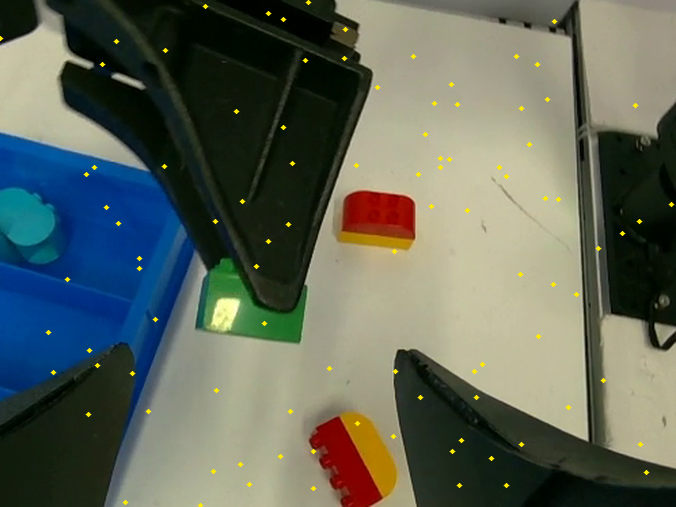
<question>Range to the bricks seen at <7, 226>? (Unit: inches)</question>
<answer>~16.4 inches</answer>
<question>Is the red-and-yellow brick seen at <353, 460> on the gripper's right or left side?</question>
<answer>right</answer>
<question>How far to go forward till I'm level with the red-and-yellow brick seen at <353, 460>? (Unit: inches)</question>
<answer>~2.6 inches</answer>
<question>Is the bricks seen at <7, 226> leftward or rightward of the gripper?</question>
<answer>left</answer>
